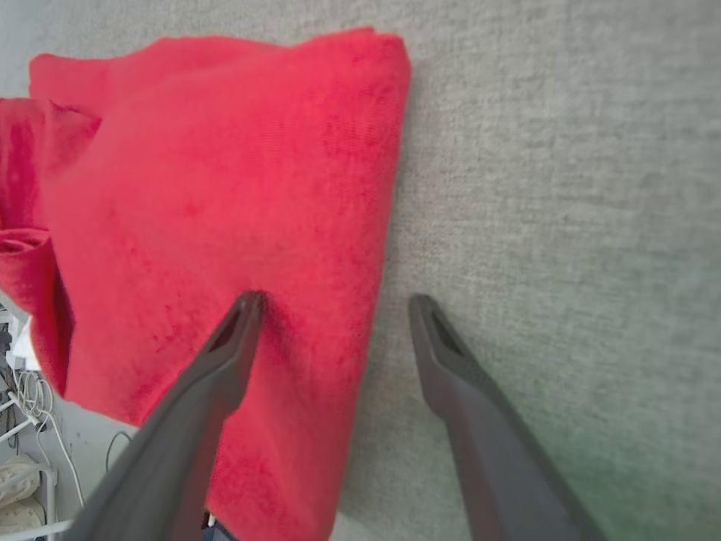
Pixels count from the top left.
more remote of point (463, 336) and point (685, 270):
point (463, 336)
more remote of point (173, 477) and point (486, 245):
point (486, 245)
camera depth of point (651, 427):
78 millimetres
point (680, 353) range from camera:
74 millimetres
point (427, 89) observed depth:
90 millimetres
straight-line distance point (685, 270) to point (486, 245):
35 millimetres
